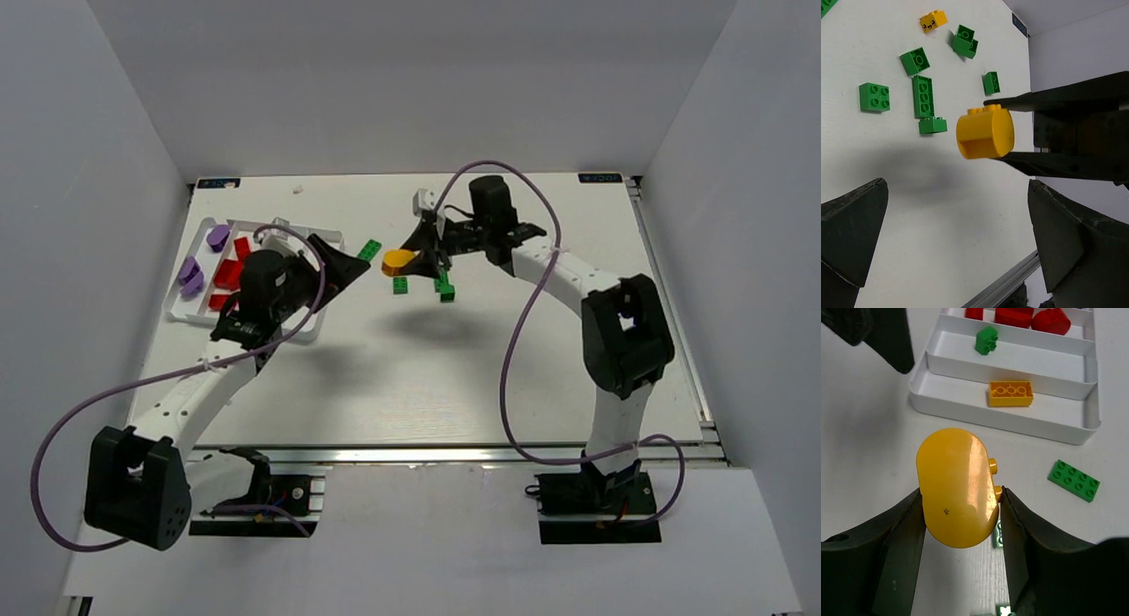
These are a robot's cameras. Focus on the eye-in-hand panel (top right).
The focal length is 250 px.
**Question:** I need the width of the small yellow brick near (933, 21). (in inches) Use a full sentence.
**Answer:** The small yellow brick near (933, 21) measures 0.9in across.

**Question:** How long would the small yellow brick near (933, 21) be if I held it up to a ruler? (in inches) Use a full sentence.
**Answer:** Judging from the image, the small yellow brick near (933, 21) is about 1.7in long.

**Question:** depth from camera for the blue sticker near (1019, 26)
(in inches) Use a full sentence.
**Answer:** Relative to the camera, the blue sticker near (1019, 26) sits at a depth of 29.4in.

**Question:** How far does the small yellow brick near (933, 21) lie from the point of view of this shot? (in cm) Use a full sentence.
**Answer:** The z-distance from the camera to the small yellow brick near (933, 21) is 40.0cm.

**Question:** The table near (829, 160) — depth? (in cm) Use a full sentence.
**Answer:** In camera coordinates, the table near (829, 160) has a depth of 28.4cm.

